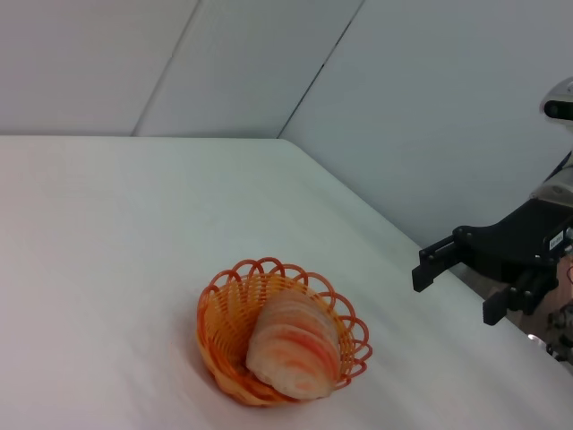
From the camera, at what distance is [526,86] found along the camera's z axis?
744 millimetres

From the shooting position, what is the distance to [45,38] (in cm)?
45.4

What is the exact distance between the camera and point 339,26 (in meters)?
0.83

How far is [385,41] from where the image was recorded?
0.83m

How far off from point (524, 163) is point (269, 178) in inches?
13.97

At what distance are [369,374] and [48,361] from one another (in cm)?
27.4

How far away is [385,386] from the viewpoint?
48.4cm

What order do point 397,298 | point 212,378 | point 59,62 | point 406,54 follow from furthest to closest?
point 406,54 > point 397,298 > point 59,62 > point 212,378

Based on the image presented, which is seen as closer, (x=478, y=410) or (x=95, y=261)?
(x=95, y=261)

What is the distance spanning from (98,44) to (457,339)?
0.50 m

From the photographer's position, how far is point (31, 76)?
1.540 ft

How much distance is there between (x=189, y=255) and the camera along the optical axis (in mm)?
487

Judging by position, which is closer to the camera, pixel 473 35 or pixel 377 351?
pixel 377 351

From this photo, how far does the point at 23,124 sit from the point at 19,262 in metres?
0.18

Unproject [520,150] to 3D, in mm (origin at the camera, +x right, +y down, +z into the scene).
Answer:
(333, -94, 764)

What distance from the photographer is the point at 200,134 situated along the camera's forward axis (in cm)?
73.1

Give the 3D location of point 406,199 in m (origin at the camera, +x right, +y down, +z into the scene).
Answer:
(0.198, -0.029, 0.861)

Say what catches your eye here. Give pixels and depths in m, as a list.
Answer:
- basket [223, 331]: 0.401 m
- bread [292, 346]: 0.373 m
